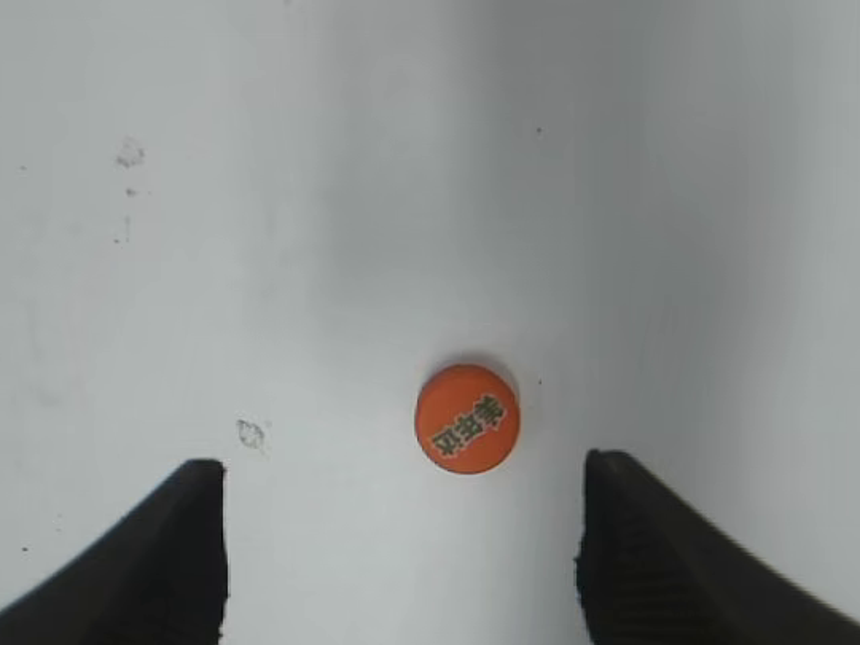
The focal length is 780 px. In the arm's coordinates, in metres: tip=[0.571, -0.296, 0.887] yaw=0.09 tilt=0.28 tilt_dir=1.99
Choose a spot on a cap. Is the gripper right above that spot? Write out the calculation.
Cap: pixel (465, 414)
Going straight down, the gripper lands at: (431, 390)
Gap right in the image ≈ 0.009 m
Gap up in the image ≈ -0.007 m
Image right, in the arm's axes = (cos(yaw), sin(yaw)) = (cos(0.09), sin(0.09)) = (0.996, 0.090)
Image up, in the arm's axes = (-sin(yaw), cos(yaw)) = (-0.090, 0.996)
Move = gap right × image right + gap up × image up = 0.009 × (0.996, 0.090) + (-0.007) × (-0.090, 0.996) = (0.010, -0.006) m
Goal = tip + move = (0.571, -0.296) + (0.010, -0.006) = (0.581, -0.302) m
Distance to move = √(0.010² + (-0.006)²) = 0.012 m
Lined up (within 0.02 m)? 0.012 < 0.02, so yes
